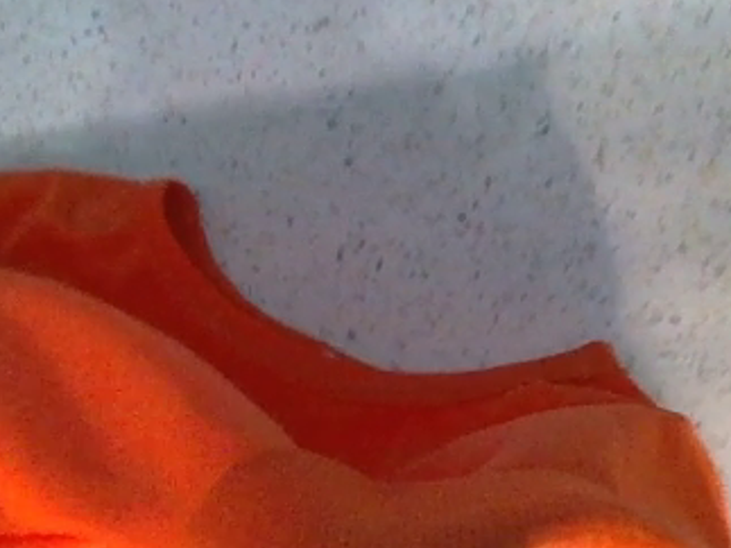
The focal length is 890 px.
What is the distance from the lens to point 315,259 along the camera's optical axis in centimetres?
33.8

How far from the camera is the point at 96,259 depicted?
0.346m

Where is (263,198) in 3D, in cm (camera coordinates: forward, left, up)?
(35.0, 4.0, 2.9)

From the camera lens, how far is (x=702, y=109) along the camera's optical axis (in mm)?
305

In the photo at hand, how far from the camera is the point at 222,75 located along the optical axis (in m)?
0.369

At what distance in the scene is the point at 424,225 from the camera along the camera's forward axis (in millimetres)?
327

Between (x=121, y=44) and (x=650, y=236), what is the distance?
0.237 m

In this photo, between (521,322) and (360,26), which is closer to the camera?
(521,322)

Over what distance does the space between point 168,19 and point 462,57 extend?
132 mm

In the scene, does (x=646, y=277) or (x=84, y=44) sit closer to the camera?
(x=646, y=277)

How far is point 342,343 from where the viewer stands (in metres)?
0.327

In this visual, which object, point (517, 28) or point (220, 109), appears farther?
point (220, 109)

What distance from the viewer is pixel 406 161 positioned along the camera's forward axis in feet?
1.100

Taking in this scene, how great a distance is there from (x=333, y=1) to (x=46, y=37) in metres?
0.136

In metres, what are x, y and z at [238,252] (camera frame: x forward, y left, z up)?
(0.348, 0.049, 0.008)

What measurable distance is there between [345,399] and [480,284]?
0.209 ft

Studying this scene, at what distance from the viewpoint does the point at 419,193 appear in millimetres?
331

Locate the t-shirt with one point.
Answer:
(340, 542)
